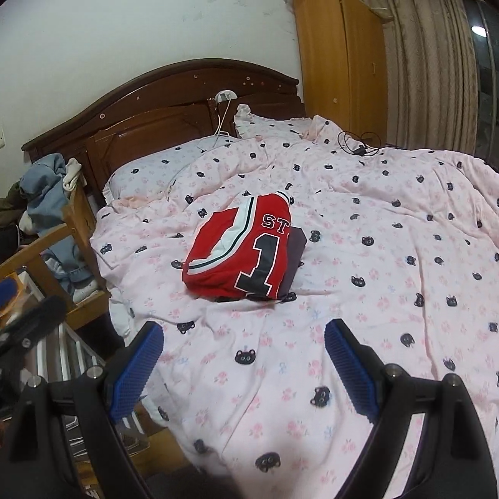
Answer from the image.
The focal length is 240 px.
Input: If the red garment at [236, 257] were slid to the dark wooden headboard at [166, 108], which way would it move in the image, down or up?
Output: up
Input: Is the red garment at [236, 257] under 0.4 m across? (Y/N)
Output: Y
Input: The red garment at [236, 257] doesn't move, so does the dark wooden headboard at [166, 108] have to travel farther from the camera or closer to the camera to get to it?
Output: closer
